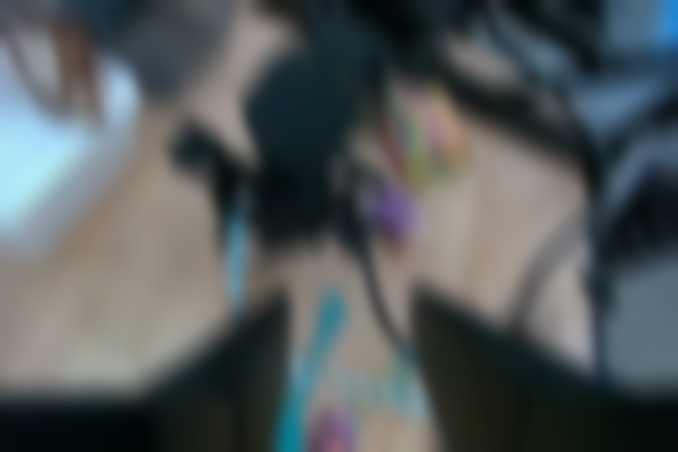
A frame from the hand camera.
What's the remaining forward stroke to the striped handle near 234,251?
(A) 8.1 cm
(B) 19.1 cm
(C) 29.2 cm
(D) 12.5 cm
(C) 29.2 cm
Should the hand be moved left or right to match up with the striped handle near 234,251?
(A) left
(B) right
(A) left
